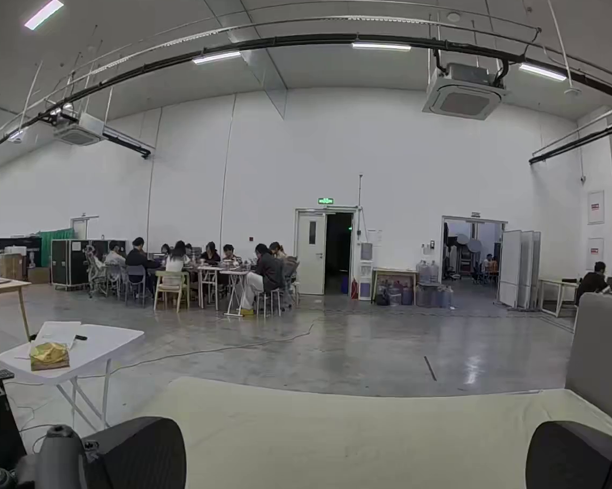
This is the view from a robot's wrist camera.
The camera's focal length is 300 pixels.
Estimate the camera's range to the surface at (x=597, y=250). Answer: about 520.9 cm
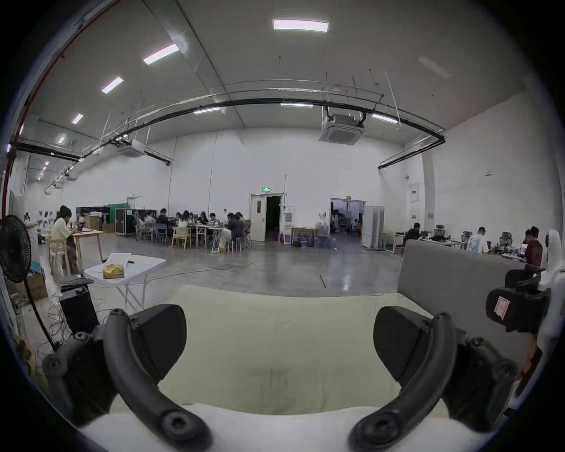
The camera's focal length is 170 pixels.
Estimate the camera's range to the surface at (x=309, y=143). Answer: about 694.9 cm
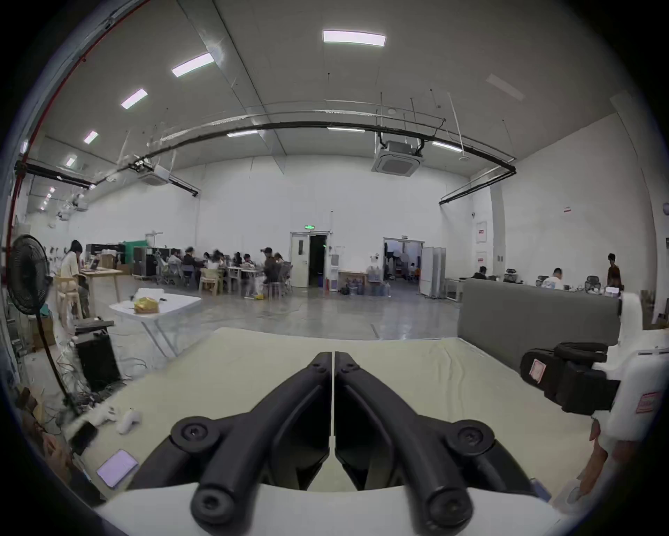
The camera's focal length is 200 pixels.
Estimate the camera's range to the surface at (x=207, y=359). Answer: about 87.8 cm
